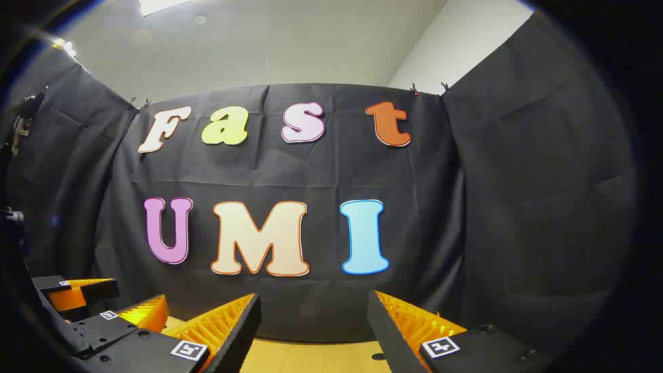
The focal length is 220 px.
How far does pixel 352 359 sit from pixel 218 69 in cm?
306.4

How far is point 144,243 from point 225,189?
500 mm

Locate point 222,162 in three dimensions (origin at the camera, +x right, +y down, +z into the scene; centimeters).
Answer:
(-46.8, -12.3, 84.9)

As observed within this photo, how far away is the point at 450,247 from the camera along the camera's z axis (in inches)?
31.83

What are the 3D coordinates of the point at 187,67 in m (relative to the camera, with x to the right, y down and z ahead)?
(-1.666, -1.689, 1.790)

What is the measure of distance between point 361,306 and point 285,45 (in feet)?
8.293

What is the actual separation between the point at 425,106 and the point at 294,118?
0.715 metres

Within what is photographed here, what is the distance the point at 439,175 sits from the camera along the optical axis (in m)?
0.901

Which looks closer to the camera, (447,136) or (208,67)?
(447,136)

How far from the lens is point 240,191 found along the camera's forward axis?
81.2 cm

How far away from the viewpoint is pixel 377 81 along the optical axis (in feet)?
7.827

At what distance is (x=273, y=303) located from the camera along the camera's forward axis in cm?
68.7

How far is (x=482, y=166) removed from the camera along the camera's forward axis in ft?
2.604

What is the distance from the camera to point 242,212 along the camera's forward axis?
30.80 inches

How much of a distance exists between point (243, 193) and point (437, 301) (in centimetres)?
99.0

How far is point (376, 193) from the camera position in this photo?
0.876 m

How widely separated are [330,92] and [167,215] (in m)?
1.051

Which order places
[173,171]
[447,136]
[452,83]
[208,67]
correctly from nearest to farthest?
1. [173,171]
2. [447,136]
3. [452,83]
4. [208,67]

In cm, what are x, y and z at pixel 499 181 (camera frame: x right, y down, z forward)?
(69.2, -3.6, 69.5)

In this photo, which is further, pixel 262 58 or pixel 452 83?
pixel 262 58

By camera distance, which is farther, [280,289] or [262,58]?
[262,58]

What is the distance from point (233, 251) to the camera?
72.6 centimetres

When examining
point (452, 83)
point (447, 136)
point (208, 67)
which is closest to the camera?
point (447, 136)
